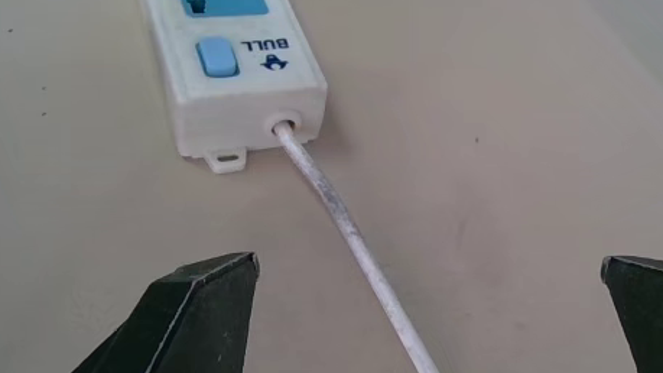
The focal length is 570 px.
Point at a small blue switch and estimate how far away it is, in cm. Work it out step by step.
Pixel: (218, 58)
Edges: (201, 62), (234, 52)
Size in pixels = √((234 - 201)² + (62 - 52)²) = 34 px
True size ≈ 1.3 cm
Depth = focal length · true size / size in pixels = 570 · 1.3 / 34 = 21.8 cm
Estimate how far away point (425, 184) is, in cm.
25.8
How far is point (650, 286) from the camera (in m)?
0.088
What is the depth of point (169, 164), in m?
0.239
